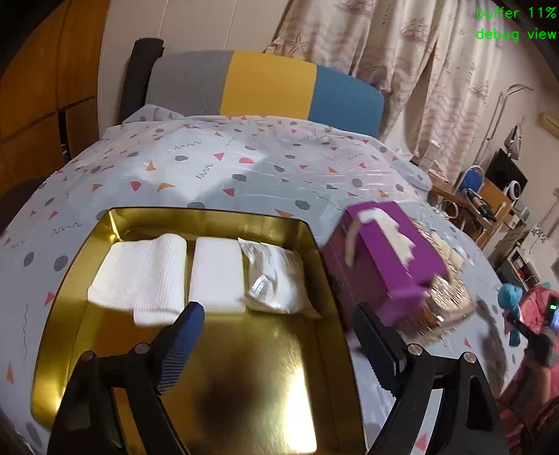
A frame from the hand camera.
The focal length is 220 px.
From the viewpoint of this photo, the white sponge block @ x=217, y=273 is 23cm away.
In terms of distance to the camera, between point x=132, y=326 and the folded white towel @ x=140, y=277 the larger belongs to the folded white towel @ x=140, y=277.
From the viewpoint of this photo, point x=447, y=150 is 104cm away.
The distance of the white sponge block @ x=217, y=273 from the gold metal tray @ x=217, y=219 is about 8cm.
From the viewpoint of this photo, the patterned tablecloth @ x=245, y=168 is 47cm away.
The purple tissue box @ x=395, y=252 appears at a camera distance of 15cm.
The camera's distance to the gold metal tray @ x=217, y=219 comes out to 27cm.
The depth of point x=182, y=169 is 39cm.
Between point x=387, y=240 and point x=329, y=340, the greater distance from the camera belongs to point x=329, y=340.
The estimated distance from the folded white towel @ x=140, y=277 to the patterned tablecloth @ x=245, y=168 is 35cm.
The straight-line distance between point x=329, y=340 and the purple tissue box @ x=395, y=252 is 10cm.
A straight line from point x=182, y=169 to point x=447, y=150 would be 160cm long.
